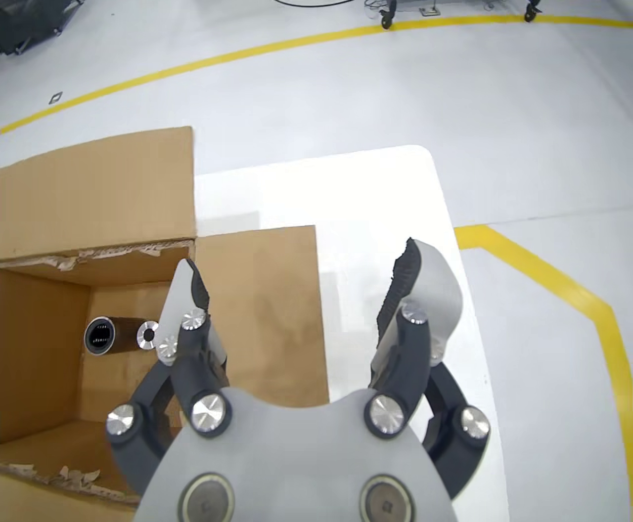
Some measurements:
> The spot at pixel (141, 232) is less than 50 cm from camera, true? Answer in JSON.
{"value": true}
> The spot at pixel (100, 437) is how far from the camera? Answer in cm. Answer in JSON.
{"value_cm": 28.8}
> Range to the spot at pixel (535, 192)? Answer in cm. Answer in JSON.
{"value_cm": 96.2}
